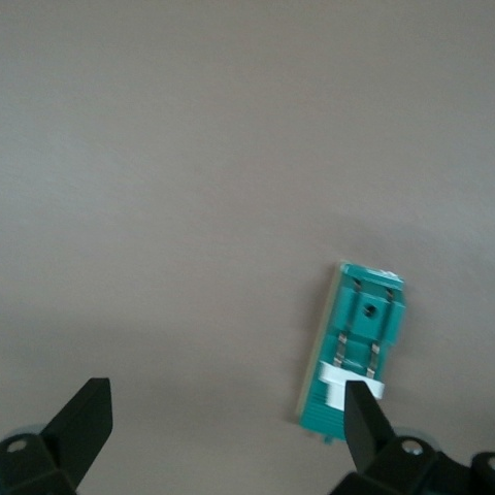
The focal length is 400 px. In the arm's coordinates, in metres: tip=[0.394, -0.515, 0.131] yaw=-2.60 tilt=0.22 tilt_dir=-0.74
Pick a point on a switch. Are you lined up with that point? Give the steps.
Switch: pixel (355, 352)
Going straight down, the gripper lands at: (252, 355)
Error right in the picture ≈ 0.071 m
Error up in the picture ≈ 0.006 m
Picture right, in the arm's axes = (cos(yaw), sin(yaw)) = (cos(-2.60), sin(-2.60)) = (-0.857, -0.516)
Picture up, in the arm's axes = (-sin(yaw), cos(yaw)) = (0.516, -0.857)
Move = error right × picture right + error up × picture up = 0.071 × (-0.857, -0.516) + 0.006 × (0.516, -0.857) = (-0.058, -0.042) m
Target = tip + move = (0.394, -0.515) + (-0.058, -0.042) = (0.336, -0.557) m
Length of the move = √((-0.058)² + (-0.042)²) = 0.072 m
Lined up (within 0.02 m)? 0.072 ≥ 0.02, so no
